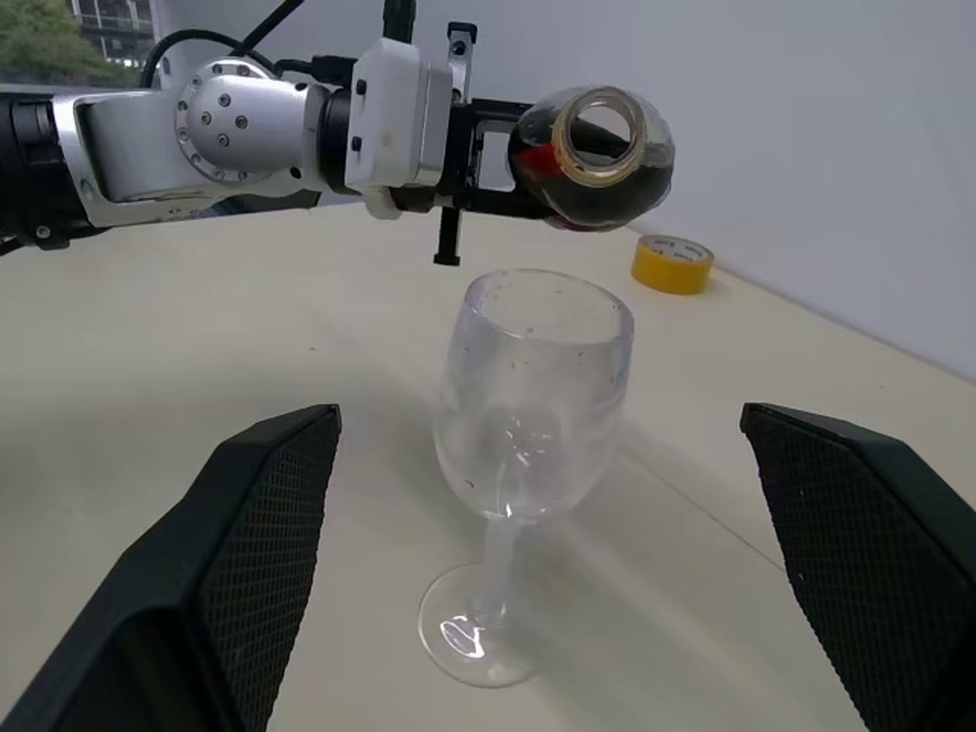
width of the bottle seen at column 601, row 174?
6.5 centimeters
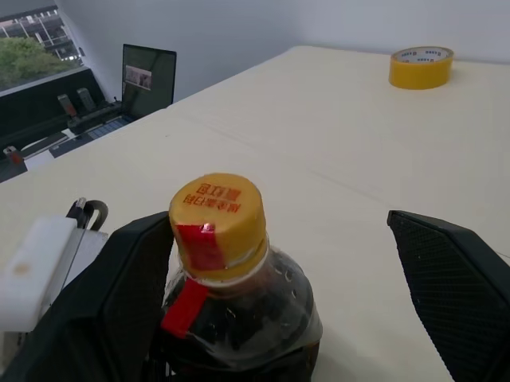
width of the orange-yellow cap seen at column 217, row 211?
2.7 centimeters
